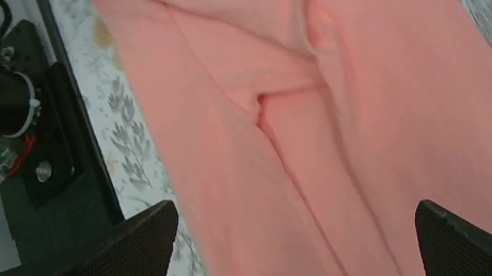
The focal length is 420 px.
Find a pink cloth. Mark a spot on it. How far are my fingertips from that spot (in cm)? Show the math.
Where the fingertips would meet: pixel (295, 208), depth ≈ 14.9 cm
Pink cloth: pixel (318, 88), depth ≈ 29.2 cm
Forward = object depth − fingertip depth = 29.2 − 14.9 = 14.3 cm
Right of the fingertips ≈ 1.5 cm
Down from the fingertips ≈ -6.5 cm
Distance = √(forward² + right² + down²) = √(14.3² + 1.5² + (-6.5)²) = 15.8 cm
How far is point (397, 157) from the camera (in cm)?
26.3
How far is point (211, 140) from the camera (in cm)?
32.4
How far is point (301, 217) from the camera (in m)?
0.285
